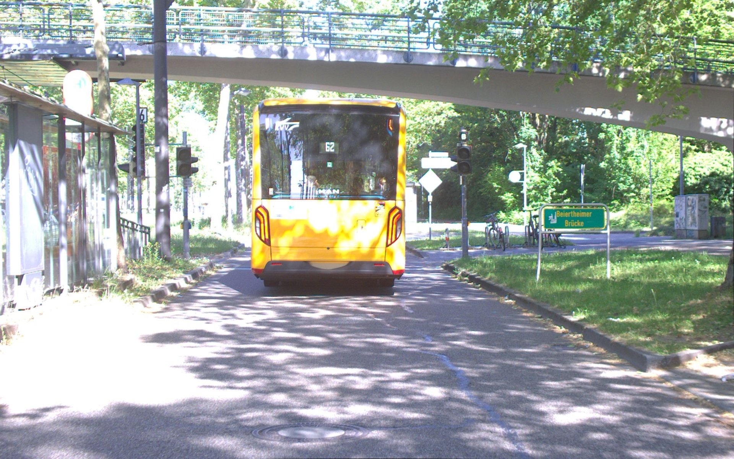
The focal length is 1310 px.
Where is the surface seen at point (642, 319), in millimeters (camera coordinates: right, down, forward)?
(3105, 1057, 14662)

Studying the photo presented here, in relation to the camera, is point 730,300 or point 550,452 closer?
point 550,452

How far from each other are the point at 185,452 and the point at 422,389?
326 cm

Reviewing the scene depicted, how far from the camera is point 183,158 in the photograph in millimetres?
29395

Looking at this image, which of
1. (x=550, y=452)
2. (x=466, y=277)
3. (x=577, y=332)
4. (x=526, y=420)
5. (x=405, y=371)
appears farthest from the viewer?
(x=466, y=277)

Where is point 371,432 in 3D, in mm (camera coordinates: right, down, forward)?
(43, 1347, 8548)

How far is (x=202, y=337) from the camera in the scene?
14804mm

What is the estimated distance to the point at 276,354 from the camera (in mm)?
13185

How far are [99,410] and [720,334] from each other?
690 centimetres

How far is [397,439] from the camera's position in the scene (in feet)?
27.9

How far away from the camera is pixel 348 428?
8956mm

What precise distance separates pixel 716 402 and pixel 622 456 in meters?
2.35

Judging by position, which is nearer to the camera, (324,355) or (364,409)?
(364,409)

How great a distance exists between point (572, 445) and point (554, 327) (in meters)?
8.02

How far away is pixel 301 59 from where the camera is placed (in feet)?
117

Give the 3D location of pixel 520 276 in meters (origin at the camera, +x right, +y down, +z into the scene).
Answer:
(2.72, 0.89, 22.80)

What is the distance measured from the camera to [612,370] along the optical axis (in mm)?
12090

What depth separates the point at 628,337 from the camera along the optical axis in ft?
43.8

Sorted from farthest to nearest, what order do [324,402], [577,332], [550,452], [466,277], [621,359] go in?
[466,277] > [577,332] > [621,359] > [324,402] > [550,452]

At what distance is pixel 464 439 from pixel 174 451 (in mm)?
1863

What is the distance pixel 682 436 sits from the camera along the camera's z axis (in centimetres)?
863

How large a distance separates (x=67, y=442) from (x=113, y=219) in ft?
38.8

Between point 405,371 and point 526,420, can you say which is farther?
point 405,371
